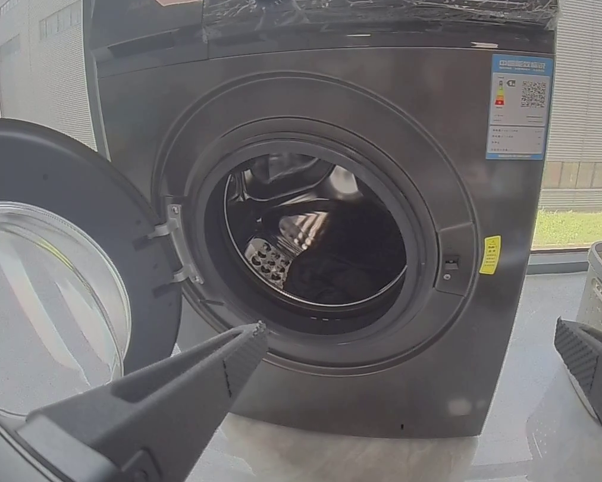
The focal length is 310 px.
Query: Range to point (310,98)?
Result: Point (310,98) sits about 12.1 in away.
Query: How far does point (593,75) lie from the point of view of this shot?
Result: 21.1 in from the camera.
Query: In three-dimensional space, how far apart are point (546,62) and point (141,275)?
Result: Roughly 21.8 in in a straight line.
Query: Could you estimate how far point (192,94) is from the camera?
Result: Its depth is about 13.8 in.
